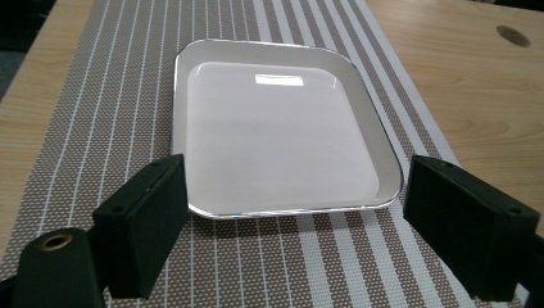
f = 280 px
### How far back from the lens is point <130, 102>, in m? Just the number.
0.198

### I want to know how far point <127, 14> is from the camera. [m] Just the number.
0.250

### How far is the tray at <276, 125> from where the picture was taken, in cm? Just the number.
21.3

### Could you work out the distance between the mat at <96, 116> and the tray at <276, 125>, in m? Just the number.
0.124

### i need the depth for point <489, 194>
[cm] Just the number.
6.8

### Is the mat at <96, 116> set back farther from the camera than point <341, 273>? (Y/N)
Y.

